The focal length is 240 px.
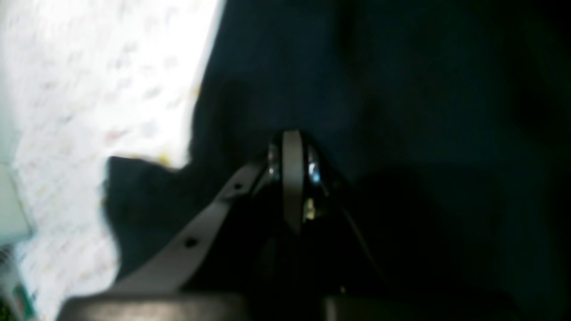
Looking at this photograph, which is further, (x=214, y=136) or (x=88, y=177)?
(x=88, y=177)

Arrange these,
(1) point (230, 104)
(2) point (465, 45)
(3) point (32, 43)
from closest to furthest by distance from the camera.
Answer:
1. (2) point (465, 45)
2. (1) point (230, 104)
3. (3) point (32, 43)

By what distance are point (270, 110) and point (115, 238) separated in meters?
0.159

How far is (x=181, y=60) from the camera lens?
0.476 feet

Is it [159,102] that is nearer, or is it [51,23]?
[159,102]

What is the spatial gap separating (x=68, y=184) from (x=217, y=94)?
0.649 ft

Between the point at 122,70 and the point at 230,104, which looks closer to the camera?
the point at 230,104

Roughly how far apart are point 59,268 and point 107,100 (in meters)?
0.203

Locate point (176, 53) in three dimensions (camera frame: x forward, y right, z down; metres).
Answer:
(0.146, -0.069, -0.067)

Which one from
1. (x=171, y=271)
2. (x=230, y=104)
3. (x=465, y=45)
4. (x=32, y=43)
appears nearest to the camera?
(x=171, y=271)

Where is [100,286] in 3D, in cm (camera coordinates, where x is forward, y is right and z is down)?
(21.2, -16.8, 10.9)

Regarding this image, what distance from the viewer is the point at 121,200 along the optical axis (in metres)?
0.176

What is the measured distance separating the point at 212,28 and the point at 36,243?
338 millimetres

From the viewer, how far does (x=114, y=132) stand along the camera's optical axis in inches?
7.12

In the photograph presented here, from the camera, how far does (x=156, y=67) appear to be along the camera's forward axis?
0.509ft

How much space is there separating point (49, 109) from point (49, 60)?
45 millimetres

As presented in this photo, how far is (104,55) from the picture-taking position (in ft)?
0.581

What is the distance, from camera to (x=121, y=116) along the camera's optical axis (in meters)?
0.175

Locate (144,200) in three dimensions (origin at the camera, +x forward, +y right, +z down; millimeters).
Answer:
(166, -100, 26)

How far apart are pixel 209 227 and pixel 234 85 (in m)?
0.083

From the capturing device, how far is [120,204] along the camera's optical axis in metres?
0.177

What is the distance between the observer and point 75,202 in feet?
0.721

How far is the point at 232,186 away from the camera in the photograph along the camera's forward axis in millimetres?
88
